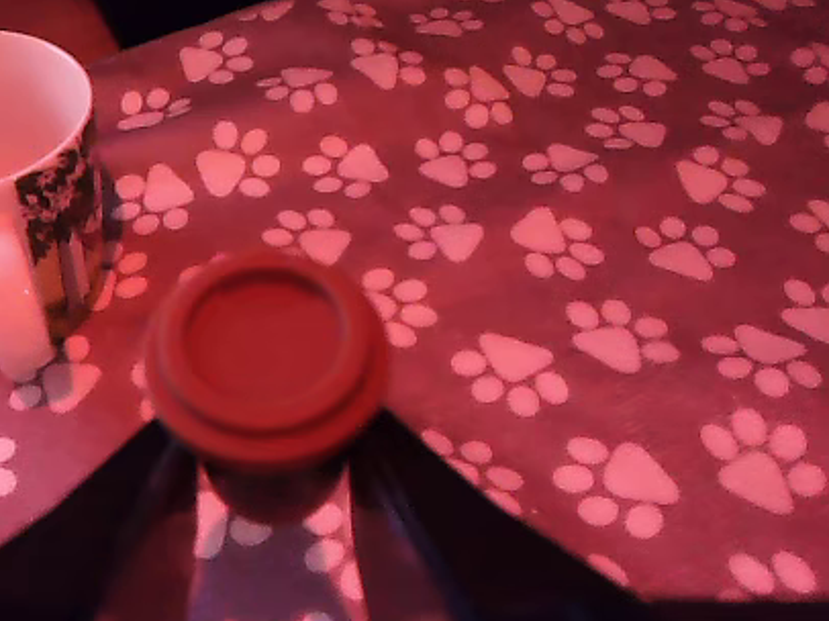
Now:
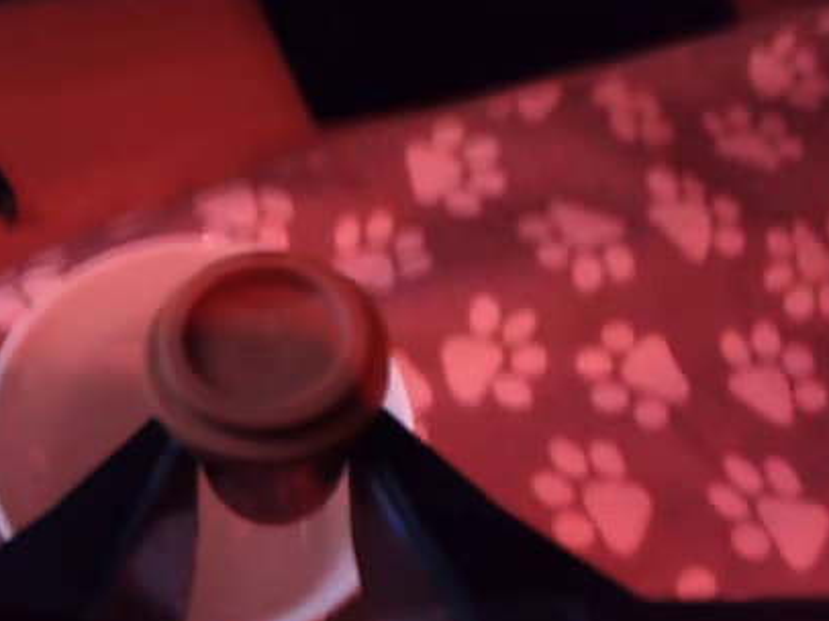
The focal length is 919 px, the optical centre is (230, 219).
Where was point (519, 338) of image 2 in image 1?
[255, 150]
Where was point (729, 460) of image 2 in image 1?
[414, 210]
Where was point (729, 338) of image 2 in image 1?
[423, 142]
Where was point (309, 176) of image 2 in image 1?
[104, 69]
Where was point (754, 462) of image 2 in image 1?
[432, 209]
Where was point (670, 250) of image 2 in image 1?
[367, 83]
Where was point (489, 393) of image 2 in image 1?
[236, 187]
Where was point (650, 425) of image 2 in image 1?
[356, 196]
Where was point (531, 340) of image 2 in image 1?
[265, 151]
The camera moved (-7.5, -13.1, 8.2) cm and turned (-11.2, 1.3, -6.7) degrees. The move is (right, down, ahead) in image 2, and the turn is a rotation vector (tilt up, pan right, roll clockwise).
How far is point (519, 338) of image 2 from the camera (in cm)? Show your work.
Match in image 1: (255, 150)
Lens distortion: small
Without the rotation = (255, 150) rotated by (11.2, -1.3, 6.7) degrees = (254, -33)
Parallax in y = -33 - 338 = -371 px
Pixels from centre = -33 - 219 = -252 px
Depth = (focal length · move down - pixels from centre · move ahead) / parallax = (919 · (-13.1) - (-252) · 8.2) / (-371) = (-12038.9 - (-2066.4)) / (-371) = -9972.5 / (-371) = 26.9 cm
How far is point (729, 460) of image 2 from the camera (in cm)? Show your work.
Match in image 1: (414, 210)
Lens distortion: small
Without the rotation = (414, 210) rotated by (11.2, -1.3, 6.7) degrees = (406, 49)
Parallax in y = 49 - 460 = -411 px
Pixels from centre = 49 - 219 = -170 px
Depth = (focal length · move down - pixels from centre · move ahead) / parallax = (919 · (-13.1) - (-170) · 8.2) / (-411) = (-12038.9 - (-1394)) / (-411) = -10644.9 / (-411) = 25.9 cm
